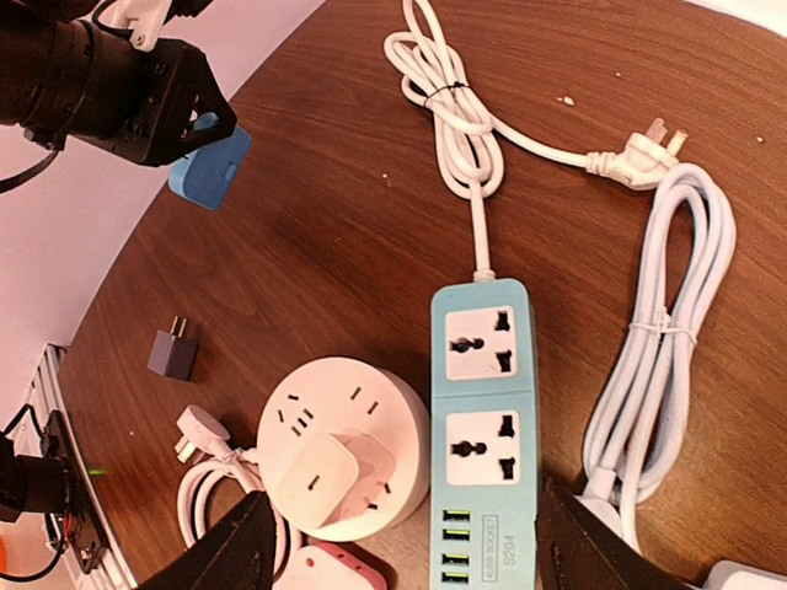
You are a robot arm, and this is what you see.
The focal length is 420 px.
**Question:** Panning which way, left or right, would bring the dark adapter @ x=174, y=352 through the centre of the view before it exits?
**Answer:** left

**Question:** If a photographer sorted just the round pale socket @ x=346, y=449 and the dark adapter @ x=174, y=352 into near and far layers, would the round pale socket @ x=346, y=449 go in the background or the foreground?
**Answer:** the foreground

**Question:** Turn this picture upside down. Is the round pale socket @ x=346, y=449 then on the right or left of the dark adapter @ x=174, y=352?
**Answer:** left

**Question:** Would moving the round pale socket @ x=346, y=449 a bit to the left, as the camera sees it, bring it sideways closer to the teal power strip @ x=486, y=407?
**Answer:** no

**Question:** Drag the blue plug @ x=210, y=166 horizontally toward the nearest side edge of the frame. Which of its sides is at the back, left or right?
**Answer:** right

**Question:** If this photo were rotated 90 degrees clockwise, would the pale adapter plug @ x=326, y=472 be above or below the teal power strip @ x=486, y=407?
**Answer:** above

